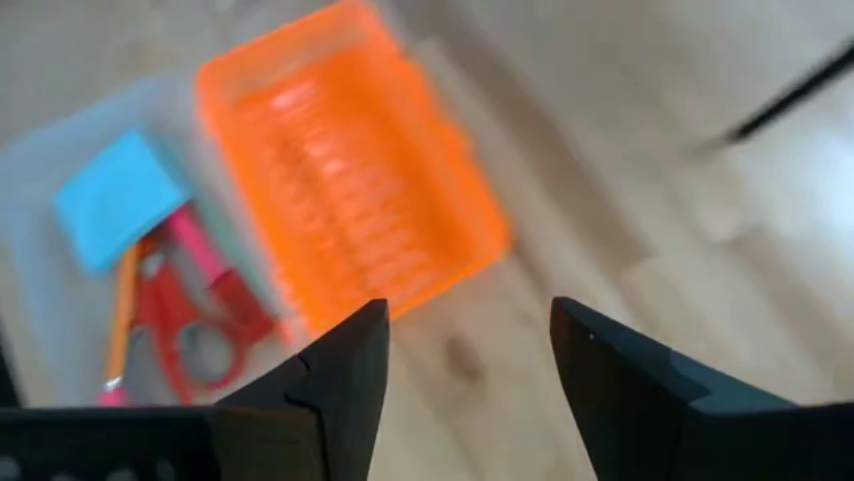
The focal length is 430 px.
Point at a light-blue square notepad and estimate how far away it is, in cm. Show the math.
Position in the image: (123, 194)
Opposite edges: (69, 240), (162, 161)
Span in pixels = √((162 - 69)² + (240 - 161)²) = 122 px
Physical span ≈ 8.0 cm
Distance from the camera = focal length · physical span / span in pixels = 430 · 8.0 / 122 = 28.2 cm
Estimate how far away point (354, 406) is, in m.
0.07
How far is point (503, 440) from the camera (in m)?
0.27
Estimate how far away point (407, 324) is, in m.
0.29
